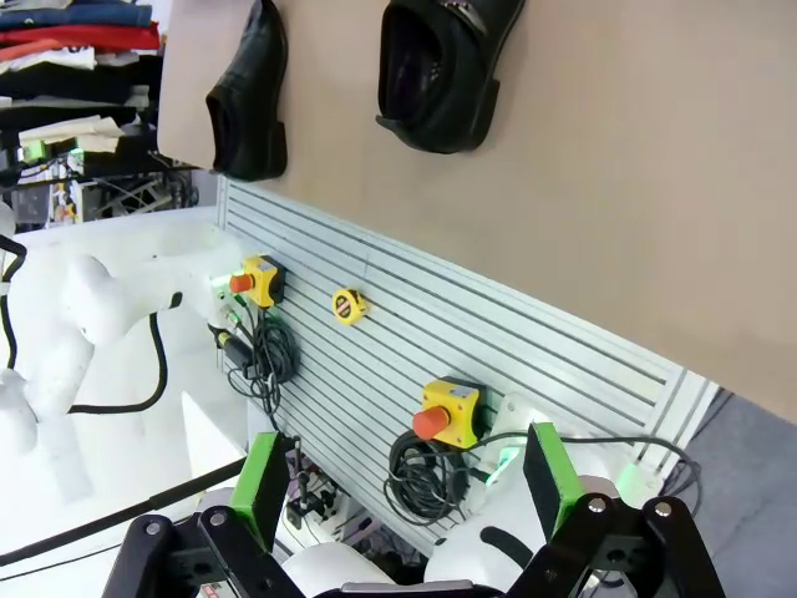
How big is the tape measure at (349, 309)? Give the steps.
Actual size ~ 5.8 cm
Edges: (349, 289), (349, 324)
Size in the image = 324 - 289 = 35 px
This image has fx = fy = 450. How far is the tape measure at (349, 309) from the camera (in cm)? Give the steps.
Depth = focal length * actual size / size in the image = 450 * 5.8 / 35 = 74.6 cm
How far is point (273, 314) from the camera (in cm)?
94.7
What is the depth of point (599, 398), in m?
0.505
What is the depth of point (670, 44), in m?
0.258
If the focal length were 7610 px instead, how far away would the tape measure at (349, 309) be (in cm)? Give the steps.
Depth = focal length * actual size / size in the image = 7610 * 5.8 / 35 = 1261.1 cm
